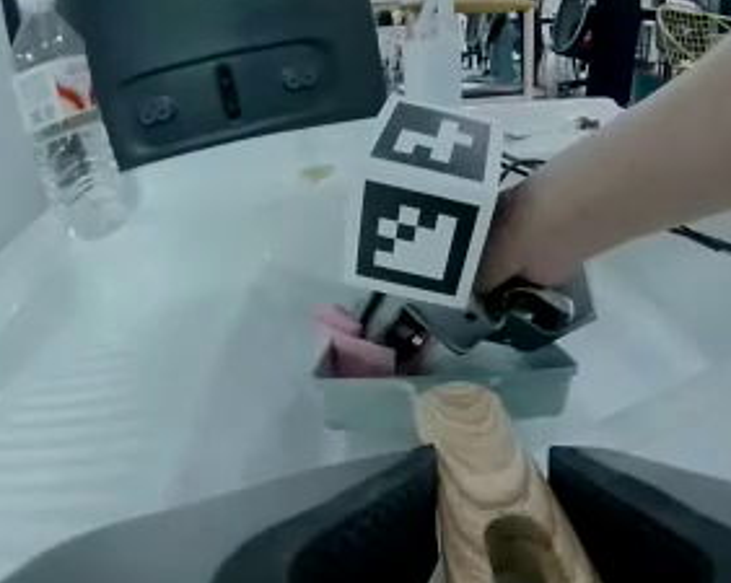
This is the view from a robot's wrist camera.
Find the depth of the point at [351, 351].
26.6 centimetres
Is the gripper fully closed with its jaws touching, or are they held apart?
Held apart, gripping an object
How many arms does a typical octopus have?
Eight arms
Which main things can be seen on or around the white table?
A clear bottle, marker cube, box, chair and someone's arm
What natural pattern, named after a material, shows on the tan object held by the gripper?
Woodgrain
